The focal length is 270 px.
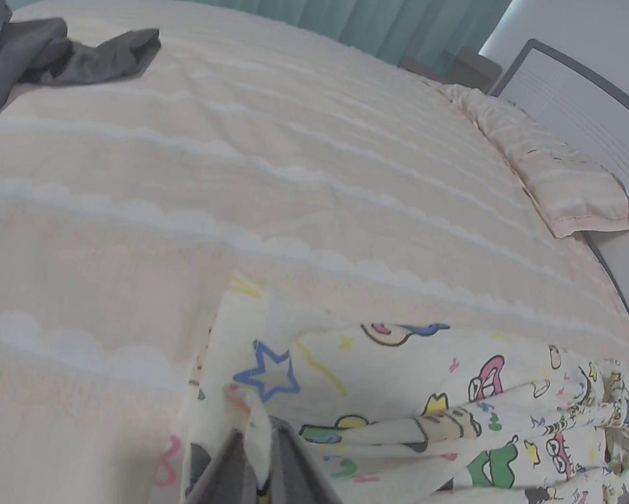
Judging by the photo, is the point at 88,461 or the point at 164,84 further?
the point at 164,84

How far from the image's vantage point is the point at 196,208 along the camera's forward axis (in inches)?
5.73

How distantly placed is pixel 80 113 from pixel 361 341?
26.3cm

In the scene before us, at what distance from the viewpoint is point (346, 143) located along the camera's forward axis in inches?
10.80

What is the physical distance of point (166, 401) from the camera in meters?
0.084

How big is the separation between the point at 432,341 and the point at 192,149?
0.621ft

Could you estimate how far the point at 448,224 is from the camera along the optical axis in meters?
0.259

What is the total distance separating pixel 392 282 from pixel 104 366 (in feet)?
0.539

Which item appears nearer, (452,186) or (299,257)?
(299,257)

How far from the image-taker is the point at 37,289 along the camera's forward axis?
0.081m

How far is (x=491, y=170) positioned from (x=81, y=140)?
62.6 centimetres

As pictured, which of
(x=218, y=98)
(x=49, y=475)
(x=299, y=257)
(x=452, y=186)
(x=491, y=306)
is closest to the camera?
(x=49, y=475)

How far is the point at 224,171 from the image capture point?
0.174 meters

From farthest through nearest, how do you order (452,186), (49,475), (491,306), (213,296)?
(452,186)
(491,306)
(213,296)
(49,475)

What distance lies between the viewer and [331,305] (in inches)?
5.67

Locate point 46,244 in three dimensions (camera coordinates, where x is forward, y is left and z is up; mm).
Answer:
(94, 129, 7)

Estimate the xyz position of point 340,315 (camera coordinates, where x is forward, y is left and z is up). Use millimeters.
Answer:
(142, -14, -33)

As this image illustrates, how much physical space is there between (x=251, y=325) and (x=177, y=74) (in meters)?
0.303

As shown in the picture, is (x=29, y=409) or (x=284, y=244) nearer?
(x=29, y=409)

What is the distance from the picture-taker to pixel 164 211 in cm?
13.5

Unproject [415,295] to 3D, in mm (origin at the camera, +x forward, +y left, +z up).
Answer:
(177, -67, -27)

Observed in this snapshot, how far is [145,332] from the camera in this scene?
9.6cm

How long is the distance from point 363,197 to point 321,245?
0.075 meters
